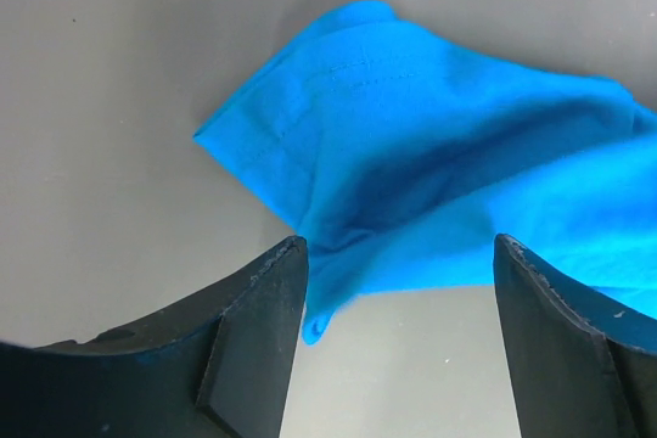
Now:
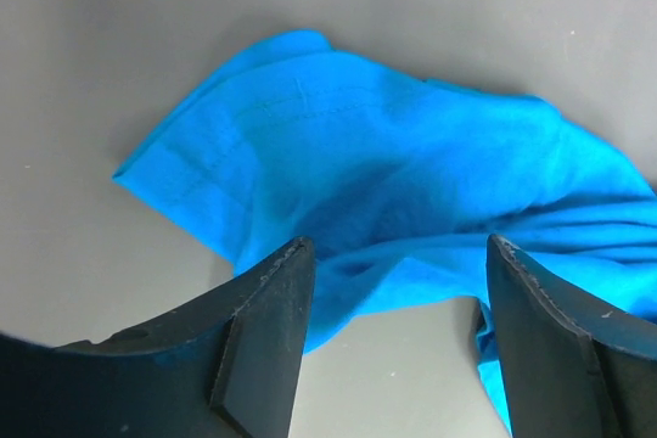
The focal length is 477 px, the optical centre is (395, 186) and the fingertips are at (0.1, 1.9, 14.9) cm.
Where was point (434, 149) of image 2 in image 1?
[496, 120]
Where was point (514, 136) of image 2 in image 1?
[580, 113]
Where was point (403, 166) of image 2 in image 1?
[463, 139]
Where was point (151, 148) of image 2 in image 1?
[228, 112]
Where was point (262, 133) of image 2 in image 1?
[328, 98]
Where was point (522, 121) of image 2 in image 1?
[589, 98]
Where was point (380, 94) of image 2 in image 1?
[442, 64]
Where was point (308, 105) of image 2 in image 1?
[372, 71]
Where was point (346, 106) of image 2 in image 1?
[408, 73]
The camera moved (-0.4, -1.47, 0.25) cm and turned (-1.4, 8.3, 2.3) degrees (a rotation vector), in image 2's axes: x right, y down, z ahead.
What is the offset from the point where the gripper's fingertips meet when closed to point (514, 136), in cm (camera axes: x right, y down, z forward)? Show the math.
Same point in image 1: (580, 113)
Lens distortion: small
Corrected for the turn = (580, 113) rotated by (1.4, -8.3, -2.3) degrees = (502, 99)
Parallax in y = 99 - 136 = -37 px
Pixels from centre = 99 - 186 = -87 px
Depth = (focal length × move down - pixels from centre × move ahead) / parallax = (477 × (-1.47) - (-87) × 0.25) / (-37) = (-701.19 - (-21.75)) / (-37) = -679.44 / (-37) = 18.4 cm
Right of the camera = (x - centre x) × depth / focal length = (514 - 395) × 18.4 / 477 = 4.6 cm
Down from the camera = (y - centre y) × depth / focal length = (136 - 186) × 18.4 / 477 = -1.9 cm
From the fingertips = (right, down, depth) - fingertips = (4.6, -1.9, 18.4) - (0.1, 1.9, 14.9) = (4.5, -3.8, 3.5) cm
Would the fingertips close on that exact spot? no
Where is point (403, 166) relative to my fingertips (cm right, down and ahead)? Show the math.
Same point in image 1: (463, 139)
Lens distortion: small
Corrected for the turn = (463, 139) rotated by (1.4, -8.3, -2.3) degrees = (391, 126)
Parallax in y = 126 - 166 = -40 px
Pixels from centre = 126 - 186 = -60 px
Depth = (focal length × move down - pixels from centre × move ahead) / parallax = (477 × (-1.47) - (-60) × 0.25) / (-40) = (-701.19 - (-15)) / (-40) = -686.19 / (-40) = 17.2 cm
Right of the camera = (x - centre x) × depth / focal length = (403 - 395) × 17.2 / 477 = 0.3 cm
Down from the camera = (y - centre y) × depth / focal length = (166 - 186) × 17.2 / 477 = -0.7 cm
From the fingertips = (right, down, depth) - fingertips = (0.3, -0.7, 17.2) - (0.1, 1.9, 14.9) = (0.2, -2.6, 2.3) cm
Would the fingertips close on that exact spot? no
